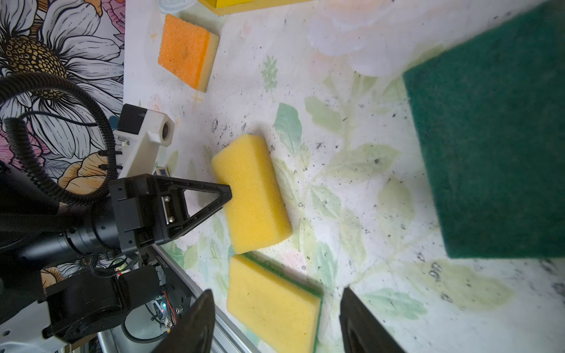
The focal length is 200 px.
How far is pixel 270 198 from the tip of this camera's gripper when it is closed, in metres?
0.112

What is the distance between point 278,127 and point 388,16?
120 mm

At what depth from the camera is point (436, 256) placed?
13.9 cm

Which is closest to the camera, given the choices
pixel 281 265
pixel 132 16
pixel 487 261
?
pixel 487 261

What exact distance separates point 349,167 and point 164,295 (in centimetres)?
40.1

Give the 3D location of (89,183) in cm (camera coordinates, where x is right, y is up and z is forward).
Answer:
(-48.8, 1.1, 51.1)

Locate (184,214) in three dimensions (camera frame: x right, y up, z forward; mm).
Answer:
(-108, -30, 230)

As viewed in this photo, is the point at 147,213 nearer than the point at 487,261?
No

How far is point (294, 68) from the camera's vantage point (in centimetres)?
19.6

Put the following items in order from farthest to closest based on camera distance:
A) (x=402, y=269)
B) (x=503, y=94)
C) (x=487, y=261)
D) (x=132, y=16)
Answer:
1. (x=132, y=16)
2. (x=402, y=269)
3. (x=487, y=261)
4. (x=503, y=94)

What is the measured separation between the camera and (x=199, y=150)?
0.301 metres

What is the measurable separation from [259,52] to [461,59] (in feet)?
0.593

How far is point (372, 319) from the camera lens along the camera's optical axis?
0.231ft

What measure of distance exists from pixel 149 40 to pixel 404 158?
0.470m

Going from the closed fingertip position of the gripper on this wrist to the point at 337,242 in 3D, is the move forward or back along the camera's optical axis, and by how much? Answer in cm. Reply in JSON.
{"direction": "forward", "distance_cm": 8.7}

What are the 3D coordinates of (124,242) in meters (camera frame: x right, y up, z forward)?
(-0.133, -0.045, 0.172)

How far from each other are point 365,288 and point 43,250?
29.3cm

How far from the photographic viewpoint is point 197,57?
0.259 meters

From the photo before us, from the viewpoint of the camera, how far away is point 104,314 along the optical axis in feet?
0.935

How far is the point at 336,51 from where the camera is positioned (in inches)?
6.73

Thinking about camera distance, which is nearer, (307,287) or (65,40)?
(307,287)

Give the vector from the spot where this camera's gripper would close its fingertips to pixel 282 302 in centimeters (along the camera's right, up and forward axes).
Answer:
(0.7, -5.7, 10.3)

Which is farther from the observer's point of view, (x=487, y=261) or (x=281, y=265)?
(x=281, y=265)

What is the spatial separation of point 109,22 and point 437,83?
2.166 feet

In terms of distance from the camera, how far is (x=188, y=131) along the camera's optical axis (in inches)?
12.41

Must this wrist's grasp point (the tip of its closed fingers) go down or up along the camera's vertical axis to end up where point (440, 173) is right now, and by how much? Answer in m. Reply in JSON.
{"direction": "up", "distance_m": 0.058}

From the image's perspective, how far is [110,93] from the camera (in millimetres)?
493
